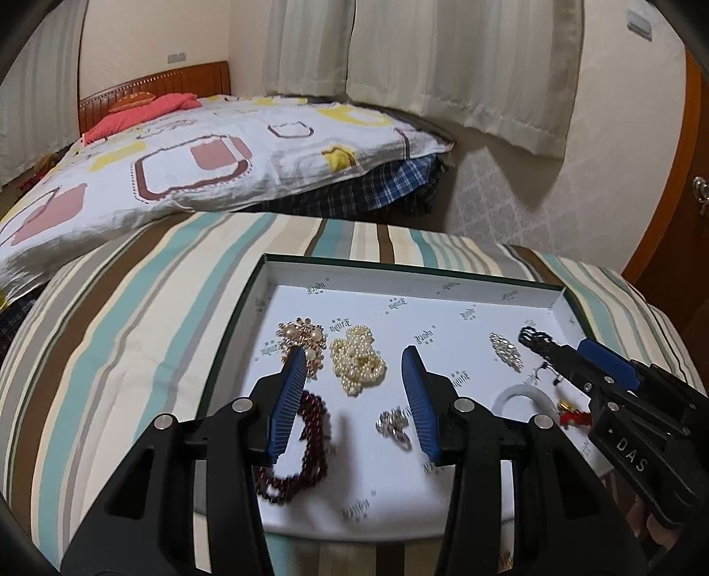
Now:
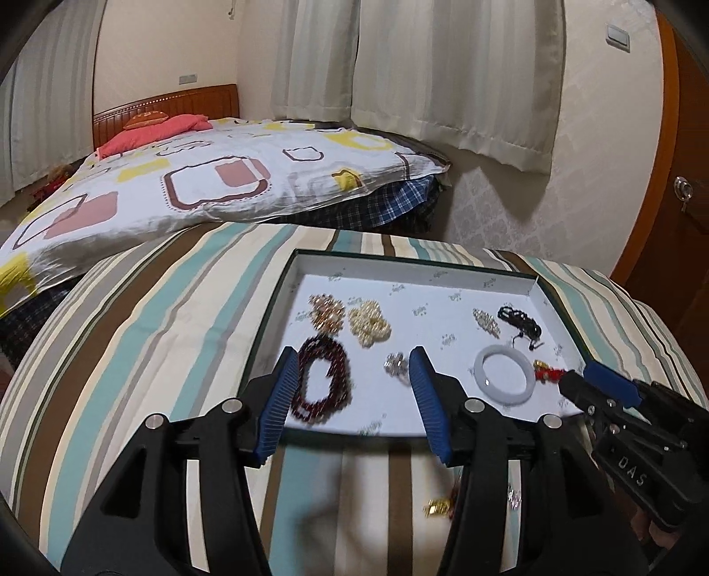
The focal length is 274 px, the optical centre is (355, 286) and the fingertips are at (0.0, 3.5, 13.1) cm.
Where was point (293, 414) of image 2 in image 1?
[260, 494]
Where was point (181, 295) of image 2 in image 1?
[133, 315]
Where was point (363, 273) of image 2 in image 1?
[352, 284]
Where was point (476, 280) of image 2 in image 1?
[494, 292]
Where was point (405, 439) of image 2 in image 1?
[398, 540]
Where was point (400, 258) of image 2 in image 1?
[400, 265]
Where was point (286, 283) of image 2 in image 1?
[251, 301]
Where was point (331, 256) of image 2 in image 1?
[310, 263]
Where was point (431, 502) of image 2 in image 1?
out of view
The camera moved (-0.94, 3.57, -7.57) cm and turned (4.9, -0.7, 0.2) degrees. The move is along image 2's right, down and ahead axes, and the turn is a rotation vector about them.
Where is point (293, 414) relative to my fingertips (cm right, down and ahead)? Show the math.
In image 1: (260, 494)
Lens distortion: too large to triangulate
Depth by eye ≈ 18.7 cm
Right of the camera ≈ -4.7 cm
Down from the camera ≈ 9.7 cm
Offset = (right, down, depth) - fingertips = (-4.7, 9.7, 18.7) - (0.0, 3.5, 13.1) = (-4.7, 6.2, 5.6) cm
Between the fingers? no
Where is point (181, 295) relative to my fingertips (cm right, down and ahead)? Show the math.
In image 1: (133, 315)
Lens distortion: too large to triangulate
Depth by eye ≈ 27.9 cm
Right of the camera ≈ -20.8 cm
Down from the camera ≈ 1.1 cm
Offset = (right, down, depth) - fingertips = (-20.8, 1.1, 27.9) - (0.0, 3.5, 13.1) = (-20.8, -2.4, 14.8) cm
Between the fingers? no
